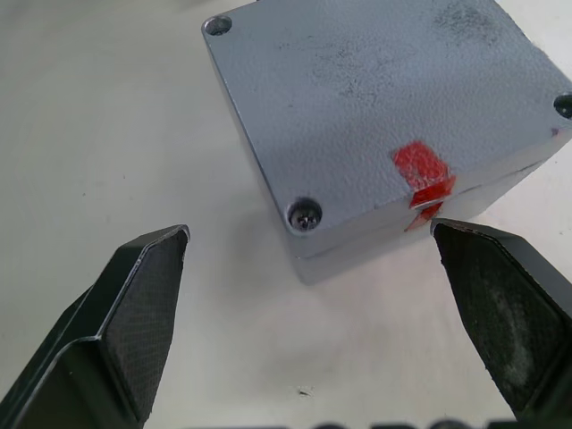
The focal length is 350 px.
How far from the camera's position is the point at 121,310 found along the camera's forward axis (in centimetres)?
6.2

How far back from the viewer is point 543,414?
0.06 meters

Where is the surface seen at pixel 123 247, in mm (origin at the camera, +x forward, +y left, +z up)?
(76, 35, -8)

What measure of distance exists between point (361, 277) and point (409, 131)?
0.213 ft

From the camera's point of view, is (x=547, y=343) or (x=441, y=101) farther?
(x=441, y=101)

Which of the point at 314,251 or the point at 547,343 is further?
the point at 314,251

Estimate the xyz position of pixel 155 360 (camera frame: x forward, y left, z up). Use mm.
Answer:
(75, 28, -32)

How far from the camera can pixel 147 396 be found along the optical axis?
71mm

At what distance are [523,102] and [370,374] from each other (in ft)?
0.31

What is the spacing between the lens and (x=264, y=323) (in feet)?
0.43

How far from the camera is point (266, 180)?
8.4 cm

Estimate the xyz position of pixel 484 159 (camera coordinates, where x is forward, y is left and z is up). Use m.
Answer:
(0.082, -0.046, 0.012)

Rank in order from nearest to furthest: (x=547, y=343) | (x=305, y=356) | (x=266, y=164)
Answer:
(x=547, y=343) → (x=266, y=164) → (x=305, y=356)

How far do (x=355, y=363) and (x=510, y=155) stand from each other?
8.3 centimetres

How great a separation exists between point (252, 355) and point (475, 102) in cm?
10.6

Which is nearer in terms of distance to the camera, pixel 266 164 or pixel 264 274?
pixel 266 164

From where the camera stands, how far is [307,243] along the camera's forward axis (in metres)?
0.08

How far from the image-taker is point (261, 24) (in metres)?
0.10

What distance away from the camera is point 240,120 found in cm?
9.2

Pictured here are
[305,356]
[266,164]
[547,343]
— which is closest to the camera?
[547,343]

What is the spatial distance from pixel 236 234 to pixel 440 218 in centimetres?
7.6

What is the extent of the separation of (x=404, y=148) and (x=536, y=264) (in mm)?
37

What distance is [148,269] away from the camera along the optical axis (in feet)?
0.24
